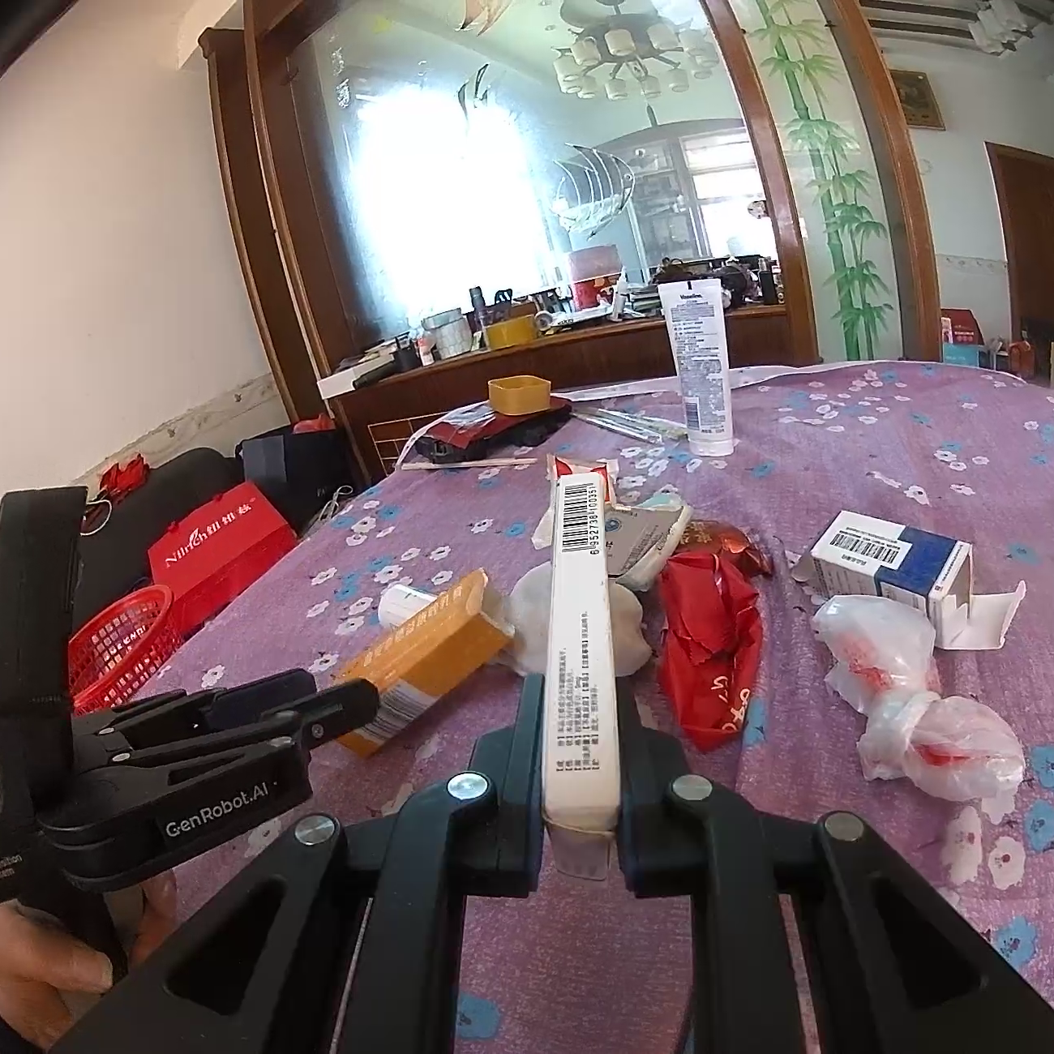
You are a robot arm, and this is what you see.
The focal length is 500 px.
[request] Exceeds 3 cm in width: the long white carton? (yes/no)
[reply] No.
